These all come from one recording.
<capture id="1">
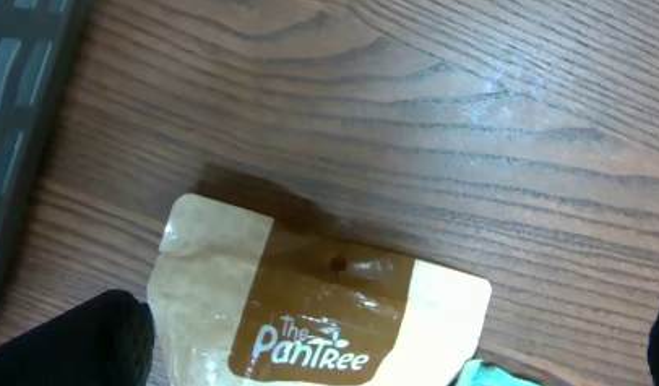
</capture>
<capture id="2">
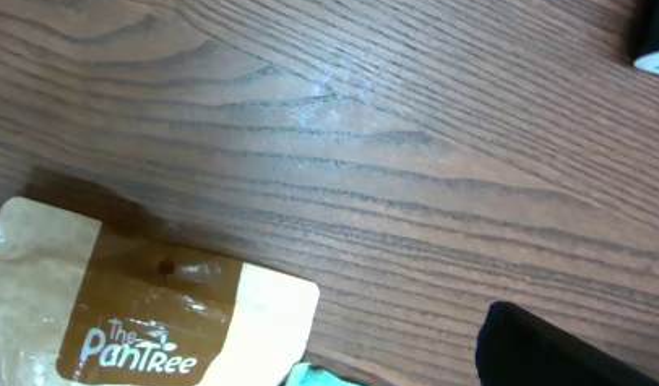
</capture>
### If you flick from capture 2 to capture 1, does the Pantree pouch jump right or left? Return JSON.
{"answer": "right"}

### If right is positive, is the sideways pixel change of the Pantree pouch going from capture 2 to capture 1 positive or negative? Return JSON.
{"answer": "positive"}

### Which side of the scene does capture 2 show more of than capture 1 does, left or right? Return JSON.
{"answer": "right"}

